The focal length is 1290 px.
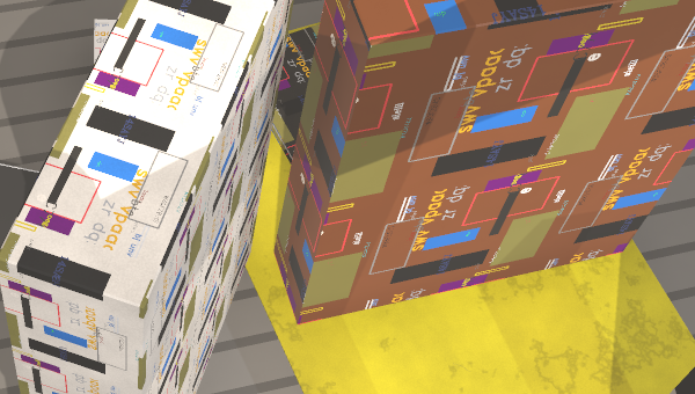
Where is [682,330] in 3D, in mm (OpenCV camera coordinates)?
(213, 85, 831)

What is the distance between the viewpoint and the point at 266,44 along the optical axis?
56.0cm

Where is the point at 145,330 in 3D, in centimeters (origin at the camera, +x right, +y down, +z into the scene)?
(-7.6, 5.0, 48.1)

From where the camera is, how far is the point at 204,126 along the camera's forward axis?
503 mm

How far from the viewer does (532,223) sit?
769mm

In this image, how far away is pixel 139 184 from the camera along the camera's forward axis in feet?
1.591

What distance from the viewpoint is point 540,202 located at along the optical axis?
748 millimetres

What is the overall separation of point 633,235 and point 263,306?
0.241 m

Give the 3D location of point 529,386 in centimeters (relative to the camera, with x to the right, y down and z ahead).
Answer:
(11.1, 11.6, 79.5)

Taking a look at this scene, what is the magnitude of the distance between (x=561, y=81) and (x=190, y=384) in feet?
0.851

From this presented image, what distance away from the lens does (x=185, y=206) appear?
0.483 metres

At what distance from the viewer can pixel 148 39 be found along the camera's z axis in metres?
0.520

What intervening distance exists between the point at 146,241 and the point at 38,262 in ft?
0.130

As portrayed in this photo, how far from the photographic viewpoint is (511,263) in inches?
32.01

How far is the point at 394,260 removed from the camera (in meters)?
0.754
